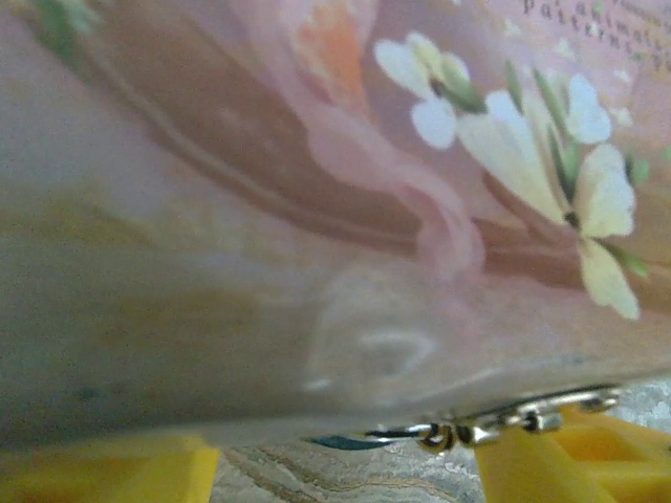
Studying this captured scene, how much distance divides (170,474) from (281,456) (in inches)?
1.63

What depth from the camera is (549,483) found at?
59 mm

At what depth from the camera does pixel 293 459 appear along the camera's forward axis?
104 mm

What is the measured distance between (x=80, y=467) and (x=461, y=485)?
0.106 m

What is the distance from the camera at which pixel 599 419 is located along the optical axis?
0.071 metres

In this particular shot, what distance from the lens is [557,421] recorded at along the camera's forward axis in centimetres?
6.9

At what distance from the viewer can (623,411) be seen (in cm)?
16.5

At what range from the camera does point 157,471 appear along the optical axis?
0.063 meters

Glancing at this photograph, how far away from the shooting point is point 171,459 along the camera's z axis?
68 millimetres

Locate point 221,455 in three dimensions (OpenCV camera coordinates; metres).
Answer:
(-0.028, 0.048, 0.097)

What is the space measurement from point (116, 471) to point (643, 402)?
0.652ft

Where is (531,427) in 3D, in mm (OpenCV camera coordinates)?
(32, 29, 68)

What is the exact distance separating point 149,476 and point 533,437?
60 mm

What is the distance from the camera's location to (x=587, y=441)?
7.0cm

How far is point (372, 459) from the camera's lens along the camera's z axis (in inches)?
4.47

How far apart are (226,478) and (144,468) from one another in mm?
43

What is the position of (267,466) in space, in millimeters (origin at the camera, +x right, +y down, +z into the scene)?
(-18, 53, 101)
